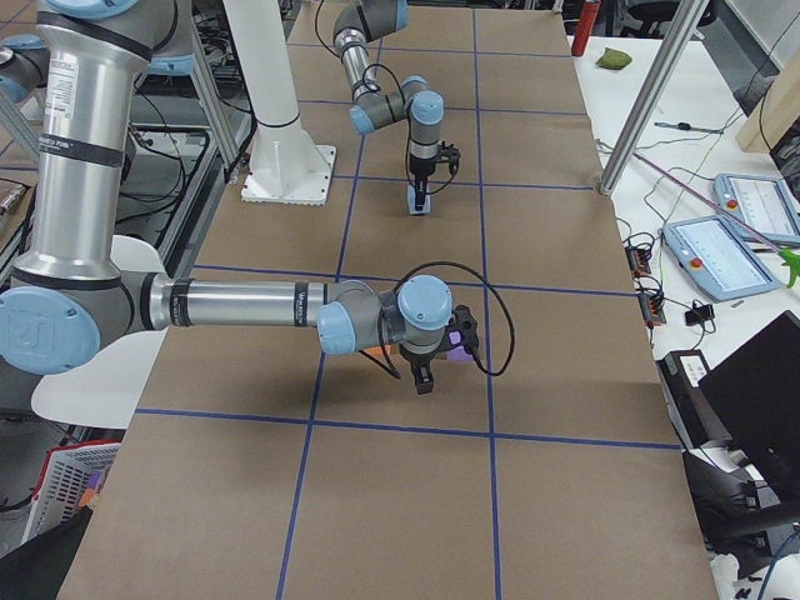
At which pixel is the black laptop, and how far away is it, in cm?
(755, 390), 86.6 cm
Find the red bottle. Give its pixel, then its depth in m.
(586, 23), 1.983 m
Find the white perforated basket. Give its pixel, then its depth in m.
(73, 474), 1.657 m
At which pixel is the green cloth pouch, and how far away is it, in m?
(611, 59), 2.041 m
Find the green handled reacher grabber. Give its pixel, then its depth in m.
(791, 259), 1.314 m
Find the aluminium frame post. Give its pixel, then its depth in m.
(654, 96), 1.155 m
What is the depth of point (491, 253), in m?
1.301
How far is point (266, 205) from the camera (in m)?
1.398
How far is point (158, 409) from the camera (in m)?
1.034
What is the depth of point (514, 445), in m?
0.989
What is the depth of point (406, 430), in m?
1.008
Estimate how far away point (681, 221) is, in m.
1.477
